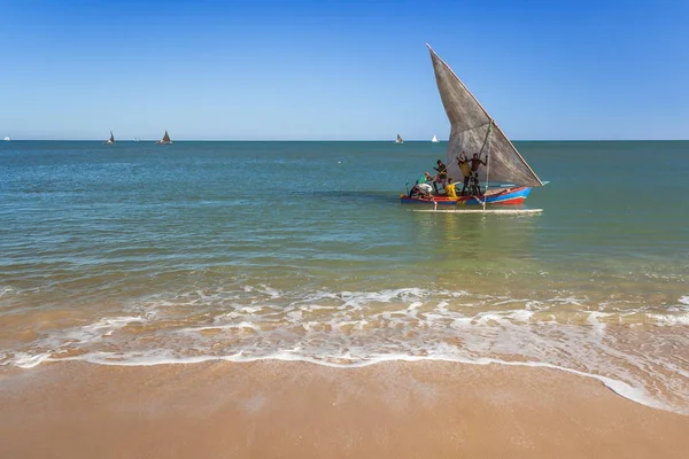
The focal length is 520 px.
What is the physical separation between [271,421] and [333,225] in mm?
14847

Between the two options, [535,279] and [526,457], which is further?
[535,279]

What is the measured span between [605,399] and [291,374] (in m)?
3.67

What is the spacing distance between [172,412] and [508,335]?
16.5 ft

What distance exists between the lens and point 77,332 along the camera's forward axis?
8320 mm

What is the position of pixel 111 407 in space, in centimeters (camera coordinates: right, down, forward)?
(-254, 195, 570)

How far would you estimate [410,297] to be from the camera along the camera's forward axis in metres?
10.4

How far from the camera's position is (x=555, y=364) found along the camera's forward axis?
22.6 feet

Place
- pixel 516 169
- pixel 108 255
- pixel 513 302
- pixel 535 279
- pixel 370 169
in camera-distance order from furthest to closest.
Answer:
pixel 370 169 > pixel 516 169 > pixel 108 255 > pixel 535 279 > pixel 513 302

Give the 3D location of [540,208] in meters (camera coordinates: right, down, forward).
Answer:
(9.77, -1.06, 26.05)

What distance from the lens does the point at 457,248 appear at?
52.8 feet

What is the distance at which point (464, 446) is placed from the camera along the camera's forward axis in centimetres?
493

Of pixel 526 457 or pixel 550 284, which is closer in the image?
pixel 526 457

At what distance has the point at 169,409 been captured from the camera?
5668 millimetres

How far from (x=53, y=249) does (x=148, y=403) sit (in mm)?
11571

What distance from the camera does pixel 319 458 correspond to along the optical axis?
4.77m

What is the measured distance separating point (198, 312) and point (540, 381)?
232 inches

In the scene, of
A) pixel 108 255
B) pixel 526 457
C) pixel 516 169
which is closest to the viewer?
pixel 526 457

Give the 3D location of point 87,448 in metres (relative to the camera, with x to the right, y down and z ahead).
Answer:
(-2.42, 2.06, 4.92)

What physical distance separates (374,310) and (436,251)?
21.0 ft

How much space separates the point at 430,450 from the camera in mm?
4887

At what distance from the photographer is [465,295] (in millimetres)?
10586

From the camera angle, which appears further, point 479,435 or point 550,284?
point 550,284
